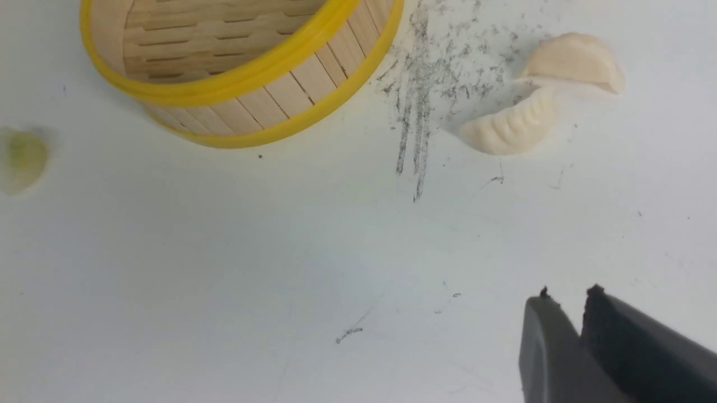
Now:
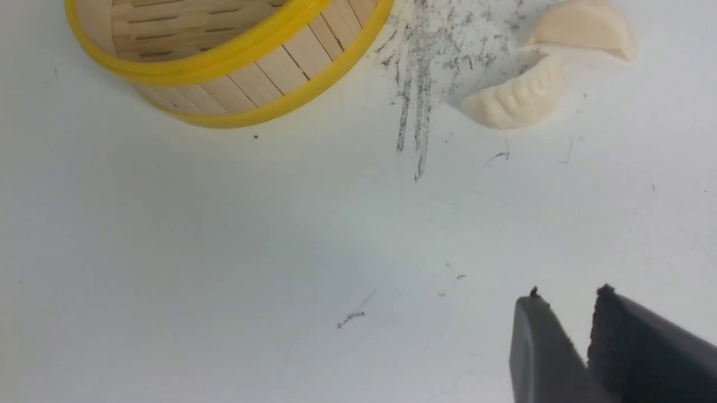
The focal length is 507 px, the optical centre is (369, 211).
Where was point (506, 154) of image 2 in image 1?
[501, 179]
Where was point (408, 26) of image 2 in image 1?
[408, 56]
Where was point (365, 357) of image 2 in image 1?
[363, 372]
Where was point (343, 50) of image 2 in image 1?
[346, 77]
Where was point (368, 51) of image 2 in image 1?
[371, 78]
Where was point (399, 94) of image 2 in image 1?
[399, 119]
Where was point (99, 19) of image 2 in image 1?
[112, 41]
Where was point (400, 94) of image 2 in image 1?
[400, 119]
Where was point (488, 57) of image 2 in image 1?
[484, 87]
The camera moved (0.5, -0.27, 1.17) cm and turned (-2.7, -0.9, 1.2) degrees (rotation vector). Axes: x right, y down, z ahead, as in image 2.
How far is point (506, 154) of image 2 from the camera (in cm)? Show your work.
Match in image 1: (501, 179)
Lens distortion: small
Without the rotation = (501, 179) rotated by (2.7, 0.9, -1.2) degrees = (509, 152)
Shift in x = 509 − 506 = 3 px, too small to triangulate
Estimated depth ≈ 27.8 cm
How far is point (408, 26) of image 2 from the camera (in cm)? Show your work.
Match in image 1: (408, 56)
Lens distortion: small
Without the rotation = (408, 56) rotated by (2.7, 0.9, -1.2) degrees = (413, 28)
Shift in x = 413 − 408 = 5 px, too small to triangulate
Estimated depth ≈ 33.0 cm
